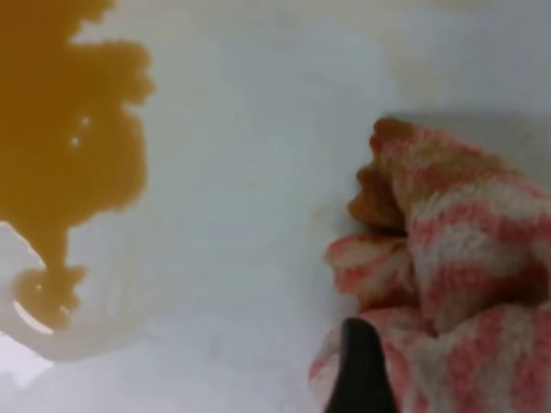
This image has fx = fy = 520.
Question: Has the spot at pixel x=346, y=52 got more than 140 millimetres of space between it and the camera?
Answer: yes

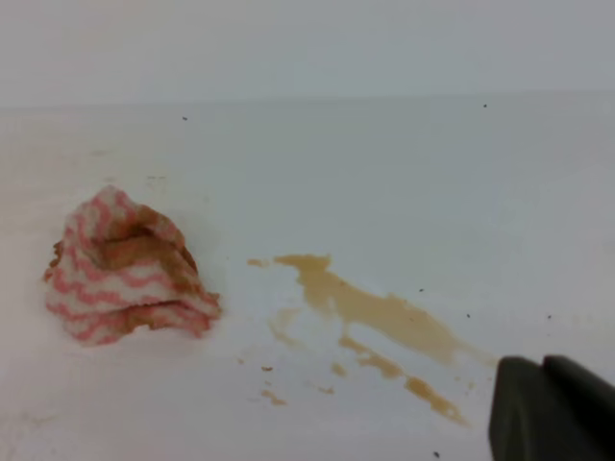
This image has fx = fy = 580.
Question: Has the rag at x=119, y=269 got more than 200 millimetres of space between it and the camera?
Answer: yes

